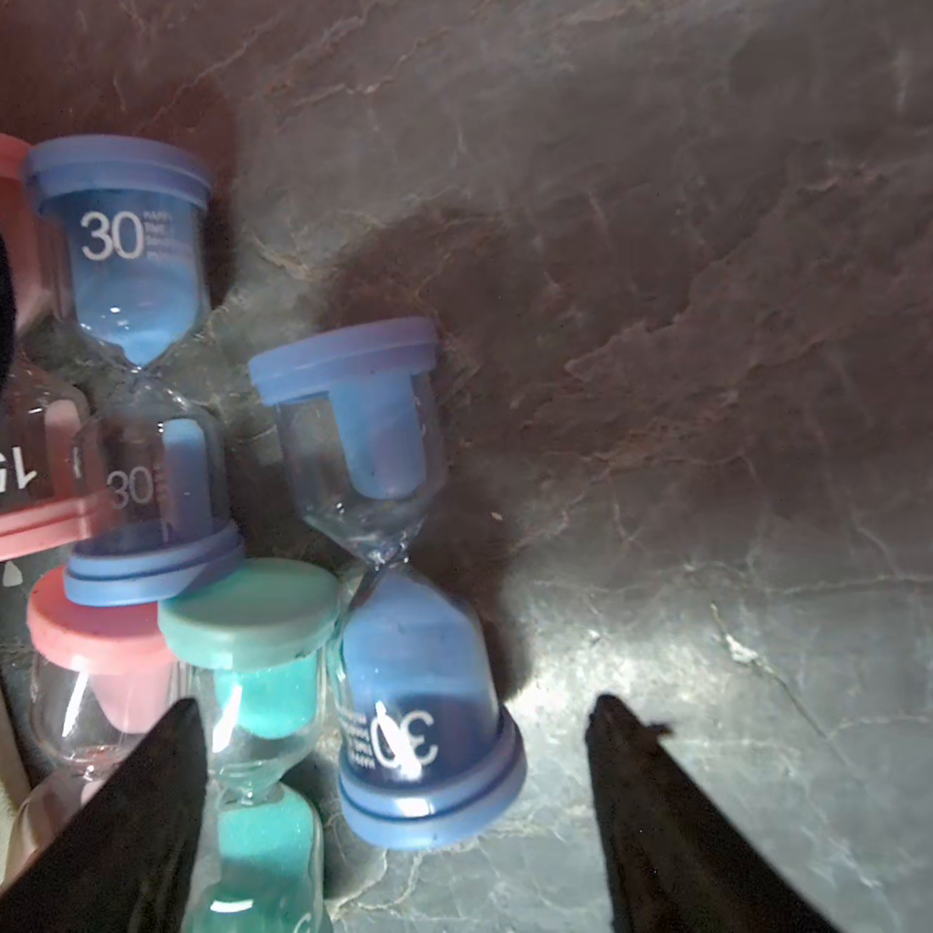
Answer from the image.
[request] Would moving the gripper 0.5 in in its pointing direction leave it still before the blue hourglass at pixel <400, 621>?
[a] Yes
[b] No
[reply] [a] Yes
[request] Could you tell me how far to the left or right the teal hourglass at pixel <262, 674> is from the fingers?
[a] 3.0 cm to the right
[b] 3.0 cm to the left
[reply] [b] 3.0 cm to the left
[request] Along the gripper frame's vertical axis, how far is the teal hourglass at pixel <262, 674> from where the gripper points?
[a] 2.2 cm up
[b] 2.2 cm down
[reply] [b] 2.2 cm down
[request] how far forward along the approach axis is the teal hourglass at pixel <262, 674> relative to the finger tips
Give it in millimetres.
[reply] 31 mm
